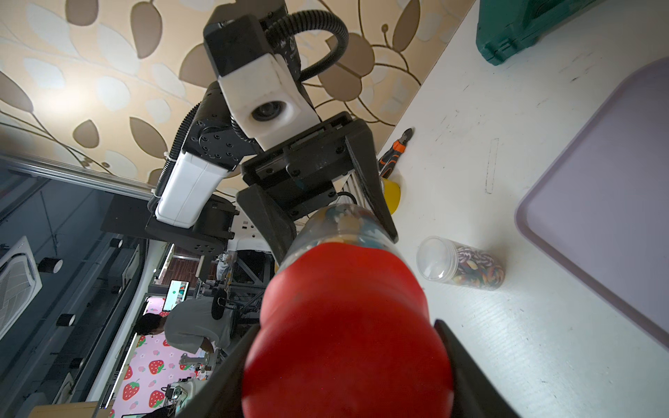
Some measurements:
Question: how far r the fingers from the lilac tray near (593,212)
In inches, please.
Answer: 13 inches

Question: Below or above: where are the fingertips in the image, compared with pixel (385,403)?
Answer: Above

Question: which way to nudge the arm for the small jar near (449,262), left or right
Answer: Right

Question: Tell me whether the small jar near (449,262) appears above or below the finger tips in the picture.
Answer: Above

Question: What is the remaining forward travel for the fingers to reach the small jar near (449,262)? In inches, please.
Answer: 6 inches

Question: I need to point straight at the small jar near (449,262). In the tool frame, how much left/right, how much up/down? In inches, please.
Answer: 5 inches right, 4 inches down

